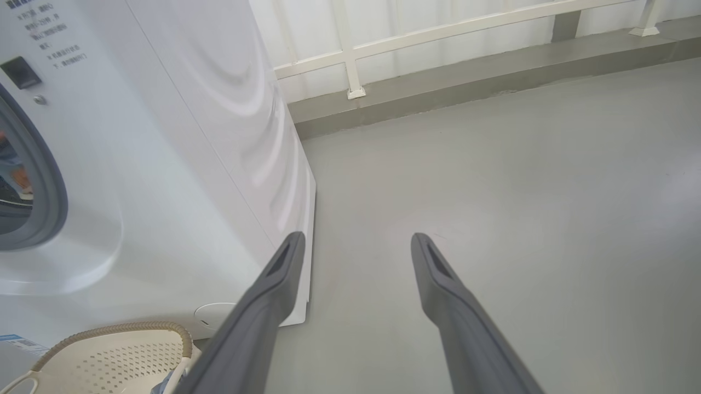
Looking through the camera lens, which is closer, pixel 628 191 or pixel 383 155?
pixel 628 191

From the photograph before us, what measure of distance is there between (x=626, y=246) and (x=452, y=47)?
1.004 m

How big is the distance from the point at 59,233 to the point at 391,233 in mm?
551

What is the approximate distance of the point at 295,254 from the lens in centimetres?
9.6

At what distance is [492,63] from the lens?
1.046 meters

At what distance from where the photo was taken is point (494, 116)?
0.889 m

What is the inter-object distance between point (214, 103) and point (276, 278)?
0.311 m

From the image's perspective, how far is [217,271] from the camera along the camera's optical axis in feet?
1.174

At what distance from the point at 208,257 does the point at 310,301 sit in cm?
25.3

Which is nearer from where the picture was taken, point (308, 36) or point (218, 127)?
point (218, 127)

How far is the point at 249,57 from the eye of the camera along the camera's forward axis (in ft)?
1.496

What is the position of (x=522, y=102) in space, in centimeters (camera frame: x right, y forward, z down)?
(60.1, 91.8, -40.4)

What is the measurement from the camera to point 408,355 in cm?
42.9

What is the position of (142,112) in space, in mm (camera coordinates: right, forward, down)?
(-170, 216, -87)

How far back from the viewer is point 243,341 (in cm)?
6.3

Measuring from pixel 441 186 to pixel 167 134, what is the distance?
614mm

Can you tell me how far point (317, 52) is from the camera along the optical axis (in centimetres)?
105.1

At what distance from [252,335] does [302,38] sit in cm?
120.4

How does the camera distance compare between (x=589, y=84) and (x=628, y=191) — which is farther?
(x=589, y=84)

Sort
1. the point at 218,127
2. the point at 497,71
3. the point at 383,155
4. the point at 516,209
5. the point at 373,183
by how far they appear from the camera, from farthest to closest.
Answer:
the point at 497,71
the point at 383,155
the point at 373,183
the point at 516,209
the point at 218,127

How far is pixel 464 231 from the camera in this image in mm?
581

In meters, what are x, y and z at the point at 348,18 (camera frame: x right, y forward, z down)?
(-0.004, 0.977, -0.734)

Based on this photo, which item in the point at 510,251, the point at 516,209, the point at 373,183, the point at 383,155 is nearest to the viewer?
the point at 510,251
